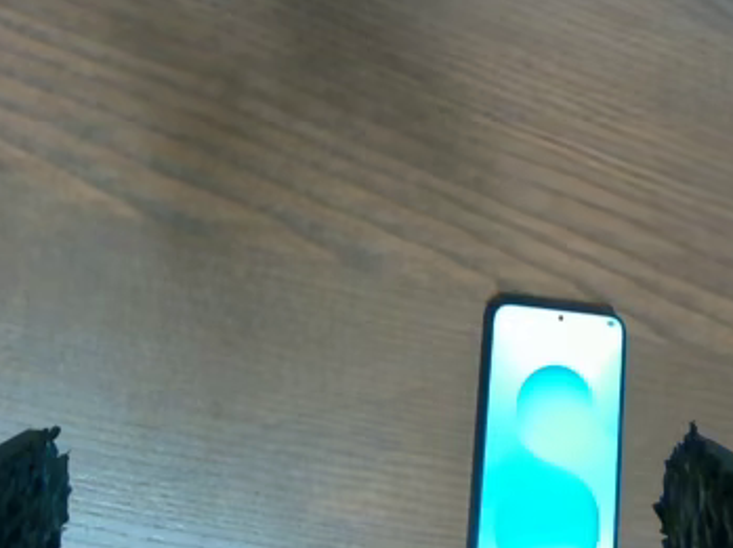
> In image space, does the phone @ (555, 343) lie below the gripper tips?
no
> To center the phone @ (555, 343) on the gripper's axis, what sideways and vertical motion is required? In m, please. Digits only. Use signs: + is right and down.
(+0.090, +0.122)
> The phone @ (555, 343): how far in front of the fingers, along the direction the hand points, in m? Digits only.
0.202
